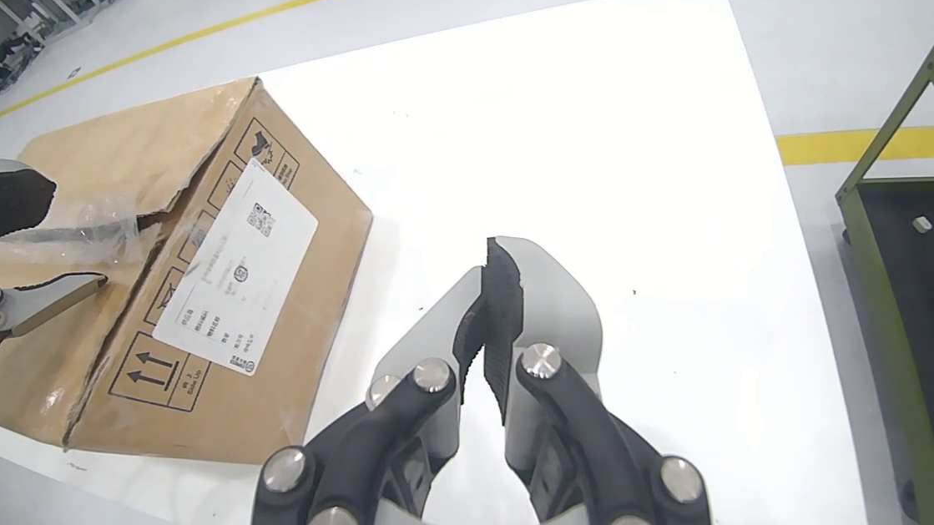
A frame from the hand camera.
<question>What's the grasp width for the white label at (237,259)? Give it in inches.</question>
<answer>Somewhere near 2.7 in.</answer>
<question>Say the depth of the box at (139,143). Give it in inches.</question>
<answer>Roughly 10.8 in.</answer>
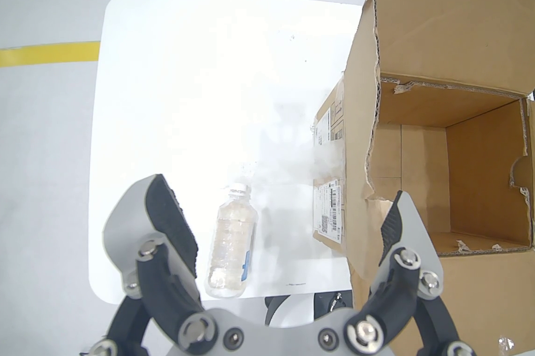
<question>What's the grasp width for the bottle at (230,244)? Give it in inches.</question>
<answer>Somewhere near 2.6 in.</answer>
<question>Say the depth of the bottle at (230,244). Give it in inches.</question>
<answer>Roughly 13.9 in.</answer>
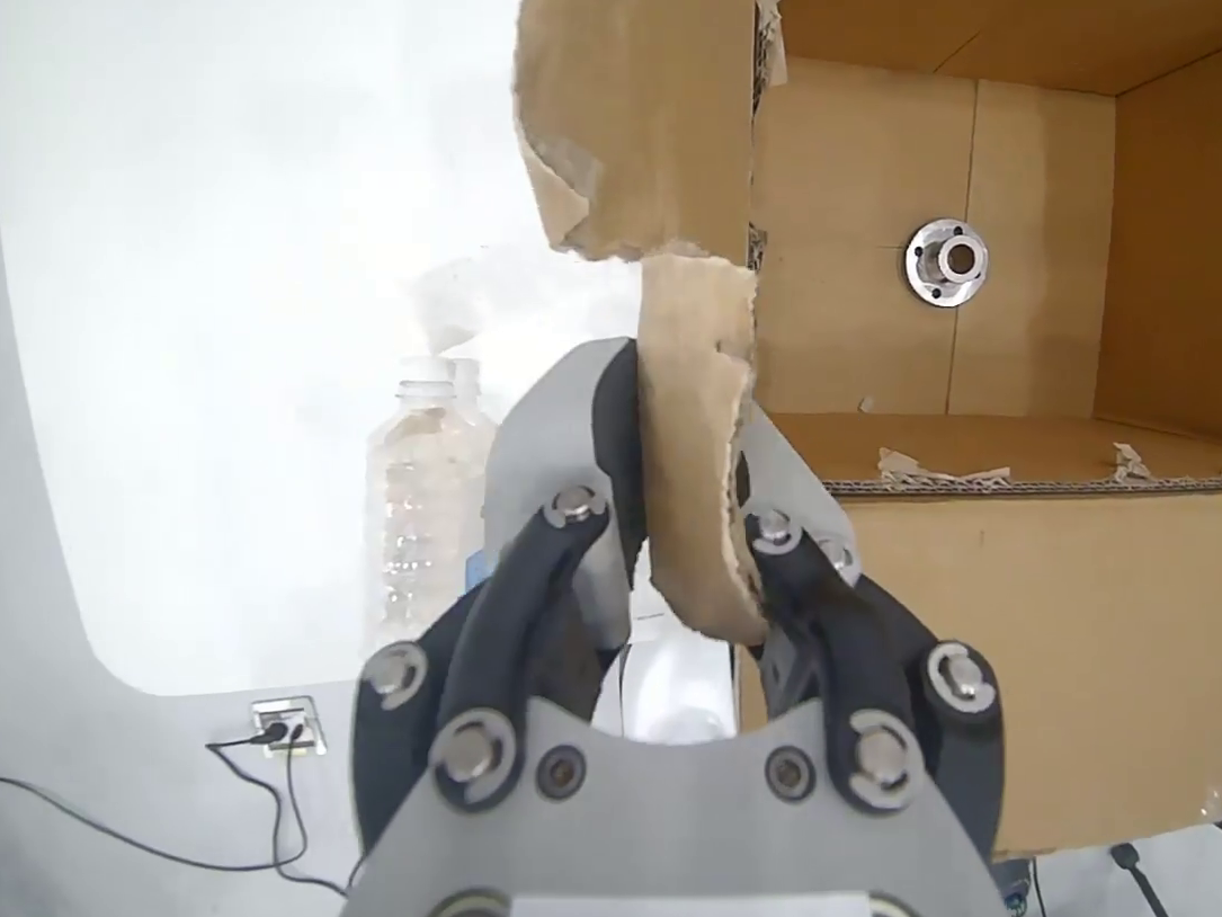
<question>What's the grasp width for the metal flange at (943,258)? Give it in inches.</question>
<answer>Somewhere near 2.1 in.</answer>
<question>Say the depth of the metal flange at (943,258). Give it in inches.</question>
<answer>Roughly 13.2 in.</answer>
